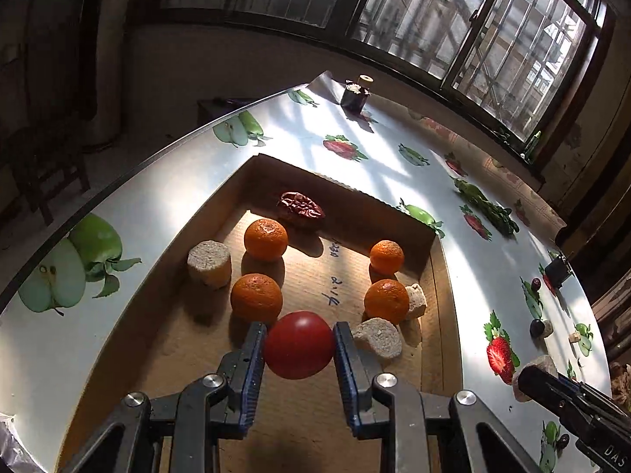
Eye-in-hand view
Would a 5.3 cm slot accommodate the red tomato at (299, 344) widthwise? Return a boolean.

True

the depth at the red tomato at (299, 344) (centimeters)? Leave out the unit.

11

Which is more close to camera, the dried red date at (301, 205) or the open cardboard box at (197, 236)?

open cardboard box

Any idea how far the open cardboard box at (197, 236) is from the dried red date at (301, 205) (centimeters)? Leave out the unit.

9

